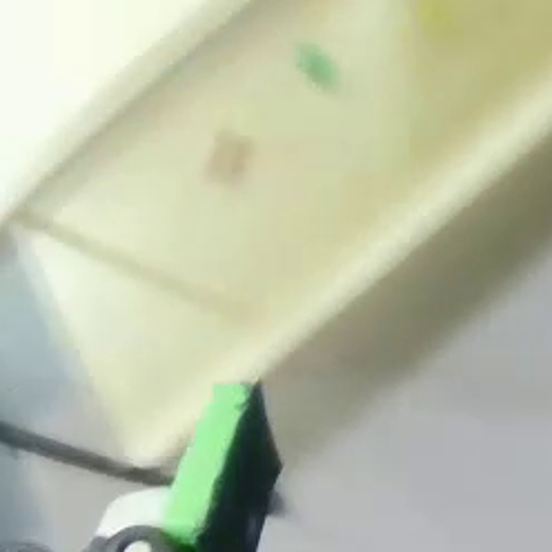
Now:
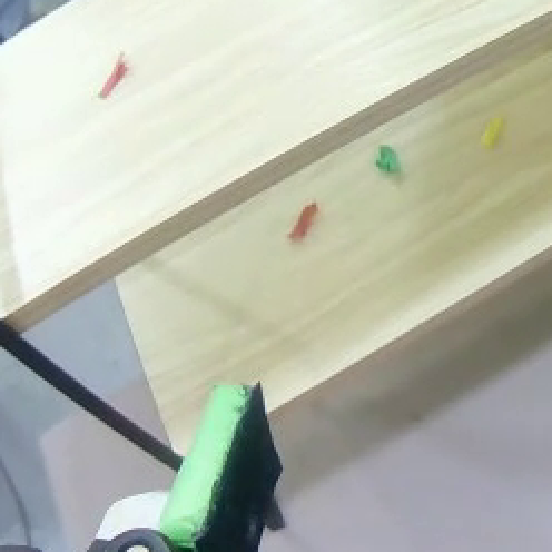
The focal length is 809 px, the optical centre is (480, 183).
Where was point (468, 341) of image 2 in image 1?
[454, 260]
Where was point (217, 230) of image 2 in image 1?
[134, 189]
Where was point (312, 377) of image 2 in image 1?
[275, 349]
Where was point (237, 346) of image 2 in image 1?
[175, 325]
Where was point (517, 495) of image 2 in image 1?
[538, 432]
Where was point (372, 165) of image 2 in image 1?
[300, 78]
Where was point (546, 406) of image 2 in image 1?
out of view
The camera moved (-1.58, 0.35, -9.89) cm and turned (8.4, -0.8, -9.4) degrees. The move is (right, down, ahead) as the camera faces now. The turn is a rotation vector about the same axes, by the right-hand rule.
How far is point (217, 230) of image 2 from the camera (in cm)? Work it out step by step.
Same point in image 1: (134, 189)
Lens distortion: too large to triangulate
Estimated depth ≈ 54.4 cm
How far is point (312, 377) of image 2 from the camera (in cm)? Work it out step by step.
Same point in image 1: (275, 349)
Lens distortion: too large to triangulate
Estimated depth ≈ 46.7 cm
